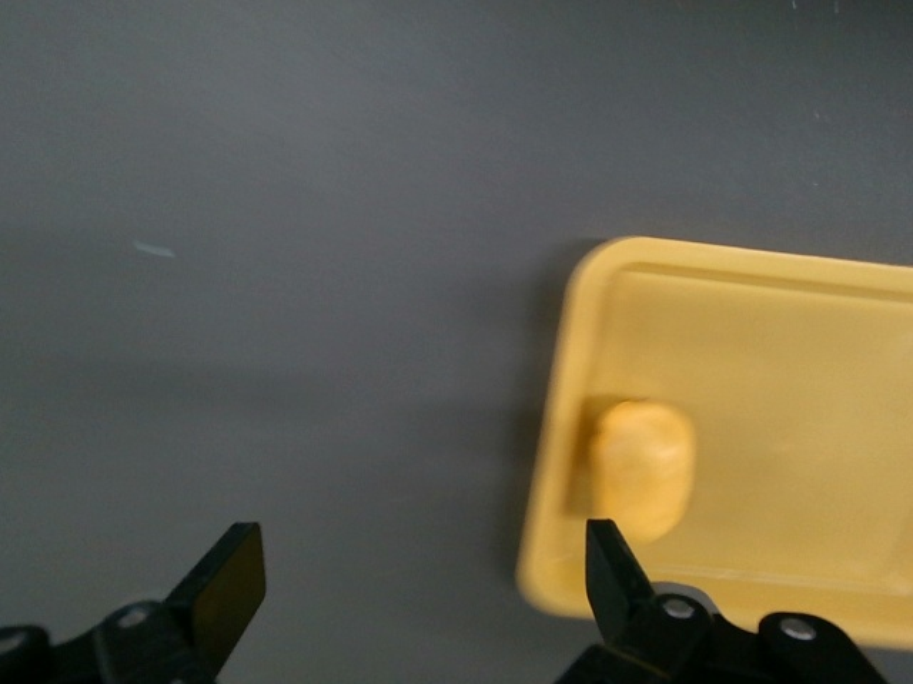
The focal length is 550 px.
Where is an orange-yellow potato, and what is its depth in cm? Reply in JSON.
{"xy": [642, 448], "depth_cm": 32.1}
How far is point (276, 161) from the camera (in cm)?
32.4
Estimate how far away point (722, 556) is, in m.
0.397
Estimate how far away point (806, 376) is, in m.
0.354
